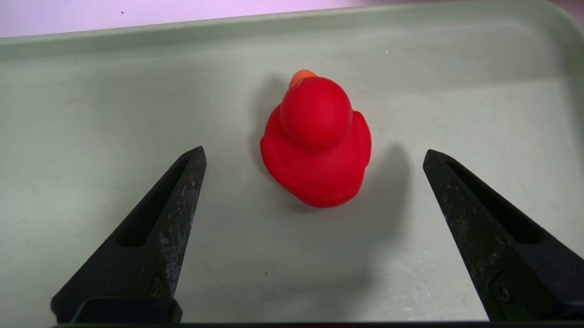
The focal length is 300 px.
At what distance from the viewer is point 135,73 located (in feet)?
0.472

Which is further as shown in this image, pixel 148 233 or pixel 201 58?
pixel 201 58

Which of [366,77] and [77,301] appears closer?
[77,301]

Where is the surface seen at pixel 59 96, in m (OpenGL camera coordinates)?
(-0.112, 0.033, -0.140)

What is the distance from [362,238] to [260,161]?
0.060m

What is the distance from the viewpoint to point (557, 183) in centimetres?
14.6

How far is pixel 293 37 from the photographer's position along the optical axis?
150mm

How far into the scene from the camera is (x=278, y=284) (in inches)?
5.23

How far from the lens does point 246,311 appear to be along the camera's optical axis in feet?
0.428

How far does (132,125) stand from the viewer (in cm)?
14.0

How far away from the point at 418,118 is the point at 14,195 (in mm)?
194

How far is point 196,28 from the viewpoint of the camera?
14.4 cm

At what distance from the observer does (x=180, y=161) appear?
106 mm

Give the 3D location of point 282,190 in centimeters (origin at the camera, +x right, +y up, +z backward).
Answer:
(-0.4, -1.2, -13.9)

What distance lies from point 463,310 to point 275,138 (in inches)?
4.62

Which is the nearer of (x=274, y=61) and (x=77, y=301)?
(x=77, y=301)

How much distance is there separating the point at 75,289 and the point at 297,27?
0.455 feet
